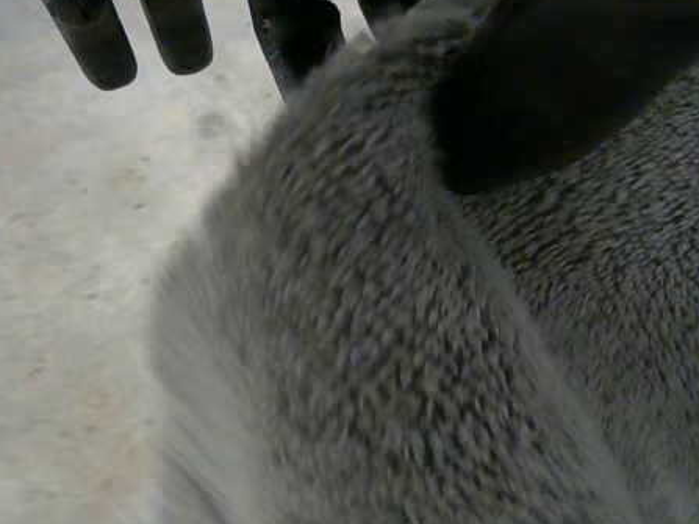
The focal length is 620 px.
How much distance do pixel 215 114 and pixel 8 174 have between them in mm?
274

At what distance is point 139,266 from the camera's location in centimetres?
71.0

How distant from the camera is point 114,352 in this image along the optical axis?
0.649 m

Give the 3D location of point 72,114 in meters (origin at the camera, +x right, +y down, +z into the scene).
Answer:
(-0.381, -0.203, 0.846)

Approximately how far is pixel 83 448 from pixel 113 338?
0.117 meters

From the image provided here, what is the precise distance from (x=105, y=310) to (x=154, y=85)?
36.0 centimetres

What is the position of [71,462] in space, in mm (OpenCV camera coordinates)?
(-262, 189, 587)

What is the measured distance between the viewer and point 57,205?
0.766 metres

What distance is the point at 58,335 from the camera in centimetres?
66.5

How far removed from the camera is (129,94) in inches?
34.03

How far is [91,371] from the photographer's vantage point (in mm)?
638

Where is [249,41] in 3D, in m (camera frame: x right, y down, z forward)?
(-0.149, -0.330, 0.911)

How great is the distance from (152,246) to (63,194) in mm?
152

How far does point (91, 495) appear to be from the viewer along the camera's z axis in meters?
0.569

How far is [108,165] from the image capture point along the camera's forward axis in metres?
0.798

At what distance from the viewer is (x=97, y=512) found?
1.843ft

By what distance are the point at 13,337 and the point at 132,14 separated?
0.550 metres
